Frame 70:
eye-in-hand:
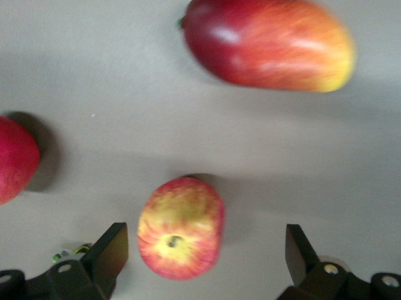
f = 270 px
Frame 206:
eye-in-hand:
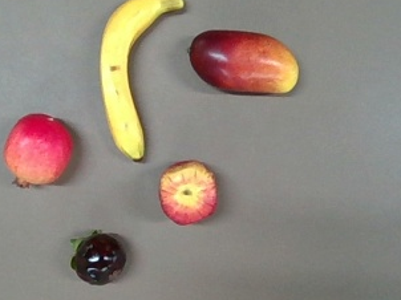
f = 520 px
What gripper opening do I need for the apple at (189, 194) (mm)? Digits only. 62
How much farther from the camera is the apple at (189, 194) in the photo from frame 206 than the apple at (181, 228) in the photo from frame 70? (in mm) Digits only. 366
